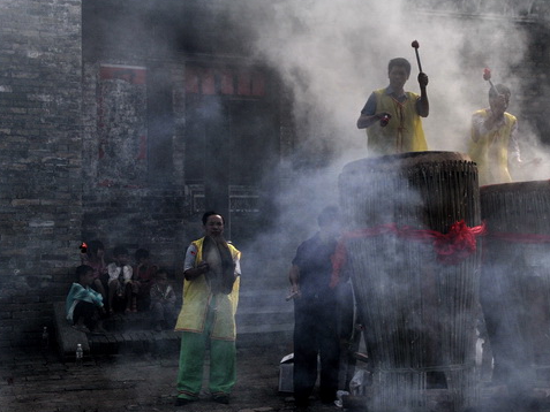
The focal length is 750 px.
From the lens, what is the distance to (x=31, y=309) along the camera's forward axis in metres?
8.72

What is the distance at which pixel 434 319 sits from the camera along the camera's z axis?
5.17 metres

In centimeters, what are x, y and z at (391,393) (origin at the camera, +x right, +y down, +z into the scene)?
(82, 132, 527)

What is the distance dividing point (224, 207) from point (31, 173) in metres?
2.67

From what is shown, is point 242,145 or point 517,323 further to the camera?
point 242,145

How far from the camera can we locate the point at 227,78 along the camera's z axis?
10366 millimetres

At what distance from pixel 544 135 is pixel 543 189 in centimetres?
605

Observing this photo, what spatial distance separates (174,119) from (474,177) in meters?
5.54

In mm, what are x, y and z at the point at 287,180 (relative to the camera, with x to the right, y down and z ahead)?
(177, -360, 10457)

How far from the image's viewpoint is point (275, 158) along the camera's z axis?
34.4 feet

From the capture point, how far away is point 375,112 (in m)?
5.87

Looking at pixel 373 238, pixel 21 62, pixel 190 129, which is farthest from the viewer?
pixel 190 129

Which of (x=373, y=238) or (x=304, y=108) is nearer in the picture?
(x=373, y=238)

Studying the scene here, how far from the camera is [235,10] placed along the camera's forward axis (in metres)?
10.2

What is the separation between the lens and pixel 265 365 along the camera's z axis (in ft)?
25.4

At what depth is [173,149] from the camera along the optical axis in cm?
1006

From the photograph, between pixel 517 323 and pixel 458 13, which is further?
pixel 458 13

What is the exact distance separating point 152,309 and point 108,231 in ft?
4.40

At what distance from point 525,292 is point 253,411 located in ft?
7.52

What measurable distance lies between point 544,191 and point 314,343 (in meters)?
2.18

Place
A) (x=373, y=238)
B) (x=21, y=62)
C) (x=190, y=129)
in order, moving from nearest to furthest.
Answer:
(x=373, y=238), (x=21, y=62), (x=190, y=129)

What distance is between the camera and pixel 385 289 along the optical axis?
524 cm

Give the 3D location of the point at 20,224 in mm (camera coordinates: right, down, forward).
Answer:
(-2912, 218, 8724)
